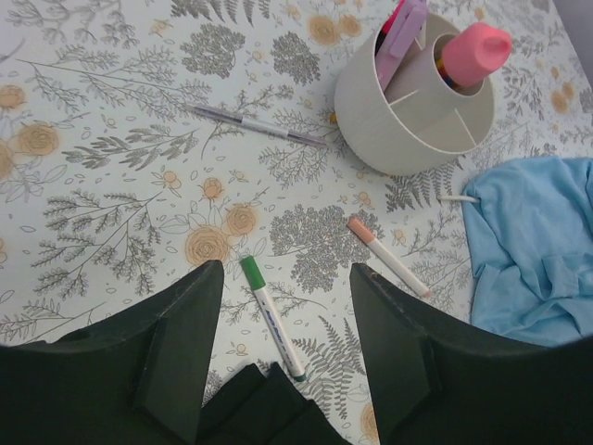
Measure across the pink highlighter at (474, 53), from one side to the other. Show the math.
Physical size ≈ 3.9 cm
Opposite edges: (460, 34), (489, 74)
Size in pixels = sqrt((489 - 460)^2 + (74 - 34)^2) = 49 px
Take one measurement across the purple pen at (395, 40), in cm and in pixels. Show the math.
Physical size ≈ 2.2 cm
Opposite edges: (387, 36), (408, 48)
Size in pixels = sqrt((408 - 387)^2 + (48 - 36)^2) = 24 px
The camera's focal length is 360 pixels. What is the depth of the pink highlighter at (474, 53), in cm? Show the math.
Distance = focal length * physical size / size in pixels = 360 * 3.9 / 49 = 28.7 cm
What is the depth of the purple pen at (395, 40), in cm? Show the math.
Distance = focal length * physical size / size in pixels = 360 * 2.2 / 24 = 33.0 cm
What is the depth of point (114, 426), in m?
0.066
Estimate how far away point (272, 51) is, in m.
0.388
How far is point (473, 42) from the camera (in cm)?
27.9
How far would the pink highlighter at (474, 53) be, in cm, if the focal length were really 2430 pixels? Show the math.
Distance = focal length * physical size / size in pixels = 2430 * 3.9 / 49 = 193.4 cm
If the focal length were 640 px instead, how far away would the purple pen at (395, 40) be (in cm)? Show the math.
Distance = focal length * physical size / size in pixels = 640 * 2.2 / 24 = 58.7 cm
